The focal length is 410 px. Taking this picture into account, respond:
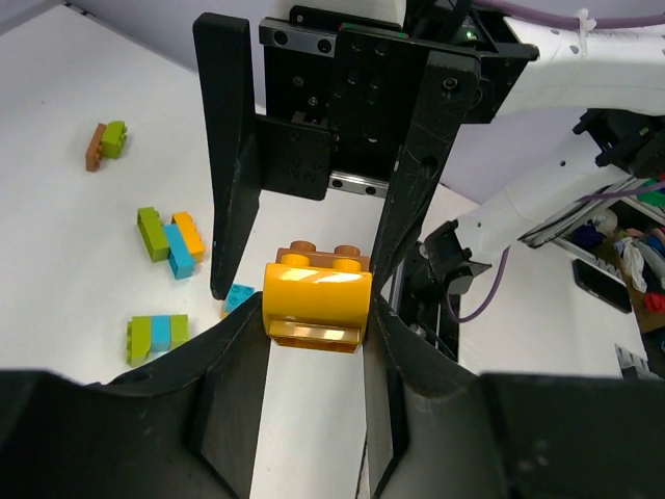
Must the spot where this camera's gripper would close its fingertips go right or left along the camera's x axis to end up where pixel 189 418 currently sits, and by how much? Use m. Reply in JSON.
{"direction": "left", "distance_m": 0.016}

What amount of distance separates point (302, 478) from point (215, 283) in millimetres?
349

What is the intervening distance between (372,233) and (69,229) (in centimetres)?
44.0

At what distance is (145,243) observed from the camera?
0.509m

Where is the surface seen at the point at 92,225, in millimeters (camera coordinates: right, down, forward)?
(-294, -38, 502)

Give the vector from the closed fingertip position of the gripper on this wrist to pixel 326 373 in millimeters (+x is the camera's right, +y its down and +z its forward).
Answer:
(3, 135, 374)

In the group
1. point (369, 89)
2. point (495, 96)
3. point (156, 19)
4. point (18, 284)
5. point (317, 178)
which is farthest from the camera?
point (156, 19)

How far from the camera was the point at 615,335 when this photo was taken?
0.811 m

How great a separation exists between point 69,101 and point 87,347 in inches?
14.98

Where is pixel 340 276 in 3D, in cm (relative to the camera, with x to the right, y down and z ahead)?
(0.3, 0.6, 11.5)

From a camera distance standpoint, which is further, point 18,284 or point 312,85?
point 18,284

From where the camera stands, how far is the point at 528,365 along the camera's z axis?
674 mm

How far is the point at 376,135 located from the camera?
196 millimetres

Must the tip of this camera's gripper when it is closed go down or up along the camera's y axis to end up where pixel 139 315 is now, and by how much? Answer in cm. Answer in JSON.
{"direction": "down", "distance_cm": 5.2}

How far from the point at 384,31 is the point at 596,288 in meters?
0.894

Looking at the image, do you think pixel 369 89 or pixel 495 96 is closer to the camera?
pixel 369 89

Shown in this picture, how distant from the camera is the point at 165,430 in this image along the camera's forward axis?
0.055 m

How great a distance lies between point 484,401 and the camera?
0.037 metres

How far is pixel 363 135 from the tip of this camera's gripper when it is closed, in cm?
9.2

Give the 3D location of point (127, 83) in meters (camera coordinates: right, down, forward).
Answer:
(-0.325, -0.277, 0.649)

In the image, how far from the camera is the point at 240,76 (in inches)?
6.53

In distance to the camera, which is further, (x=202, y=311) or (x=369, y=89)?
(x=202, y=311)

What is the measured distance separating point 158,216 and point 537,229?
724mm

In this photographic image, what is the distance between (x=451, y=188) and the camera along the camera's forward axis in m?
0.864

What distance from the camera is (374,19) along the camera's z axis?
0.167 metres

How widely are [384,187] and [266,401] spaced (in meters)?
0.339

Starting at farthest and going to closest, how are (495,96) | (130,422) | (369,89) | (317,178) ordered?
(495,96), (317,178), (369,89), (130,422)
